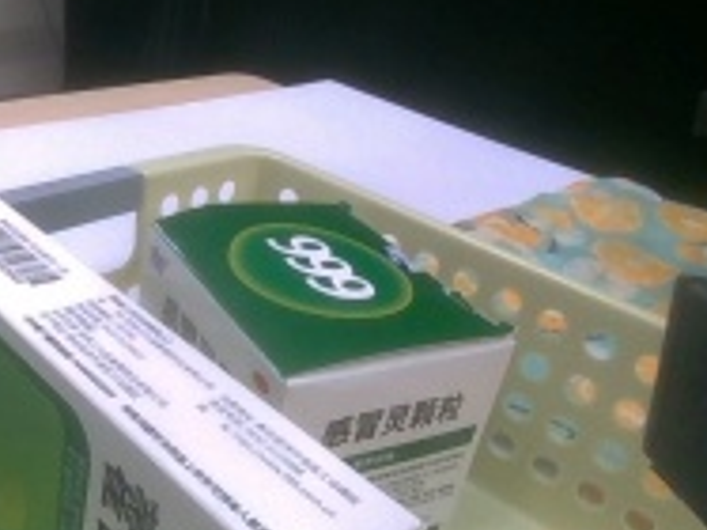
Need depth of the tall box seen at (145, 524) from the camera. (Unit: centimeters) ~13.6 centimeters.
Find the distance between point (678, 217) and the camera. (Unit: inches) ~24.0 inches.
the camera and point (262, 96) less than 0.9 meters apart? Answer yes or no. Yes.
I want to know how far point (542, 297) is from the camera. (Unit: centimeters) ~27.2 centimeters.
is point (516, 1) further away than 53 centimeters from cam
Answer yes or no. Yes.
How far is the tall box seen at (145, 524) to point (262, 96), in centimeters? ~57.0 centimeters.
